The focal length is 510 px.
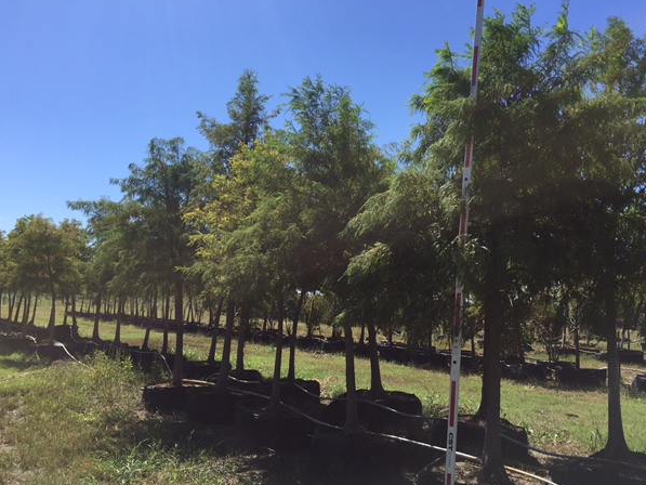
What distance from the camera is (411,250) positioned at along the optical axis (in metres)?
4.98

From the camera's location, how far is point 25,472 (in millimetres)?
6627

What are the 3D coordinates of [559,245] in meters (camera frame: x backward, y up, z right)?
(-4.62, -0.02, 2.14)

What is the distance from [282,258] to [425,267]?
2.08 m

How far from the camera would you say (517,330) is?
606 centimetres

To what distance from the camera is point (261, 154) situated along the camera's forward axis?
6.81 meters

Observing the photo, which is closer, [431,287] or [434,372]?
[431,287]

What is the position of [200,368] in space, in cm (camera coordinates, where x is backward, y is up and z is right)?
(-1325, -325, -315)

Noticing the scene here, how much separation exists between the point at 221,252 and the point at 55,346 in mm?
13342

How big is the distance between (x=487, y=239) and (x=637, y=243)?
1.73 m

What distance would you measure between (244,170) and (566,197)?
533 centimetres

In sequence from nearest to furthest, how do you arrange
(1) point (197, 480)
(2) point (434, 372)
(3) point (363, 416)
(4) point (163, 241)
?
(1) point (197, 480) < (3) point (363, 416) < (4) point (163, 241) < (2) point (434, 372)

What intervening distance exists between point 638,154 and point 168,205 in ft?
27.2

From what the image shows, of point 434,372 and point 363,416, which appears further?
point 434,372

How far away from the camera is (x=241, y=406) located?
8.56m

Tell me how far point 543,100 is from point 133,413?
9038 mm

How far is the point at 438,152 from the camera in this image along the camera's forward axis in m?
4.72

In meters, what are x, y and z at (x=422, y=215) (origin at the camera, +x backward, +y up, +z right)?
(-4.98, 0.26, 0.97)

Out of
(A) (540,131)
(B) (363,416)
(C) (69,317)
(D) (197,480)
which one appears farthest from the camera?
(C) (69,317)

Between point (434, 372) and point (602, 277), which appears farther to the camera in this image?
point (434, 372)

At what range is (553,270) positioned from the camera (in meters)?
4.56

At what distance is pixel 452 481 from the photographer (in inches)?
155

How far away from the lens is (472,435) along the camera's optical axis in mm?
7210
